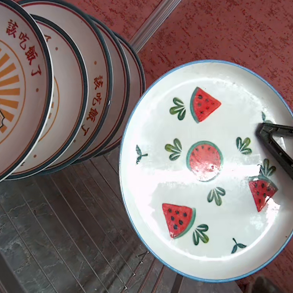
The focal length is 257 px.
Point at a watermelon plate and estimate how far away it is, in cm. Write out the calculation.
Position in the image: (204, 159)
Opposite edges: (191, 145), (218, 174)
Size in the image = √((218 − 191)² + (174 − 145)²) = 40 px
Real size ≈ 4.0 cm
Distance from the camera = focal length × real size / size in the image = 257 × 4.0 / 40 = 25.7 cm
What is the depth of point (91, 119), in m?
0.299
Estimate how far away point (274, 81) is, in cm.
67.5
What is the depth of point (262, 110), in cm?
28.1
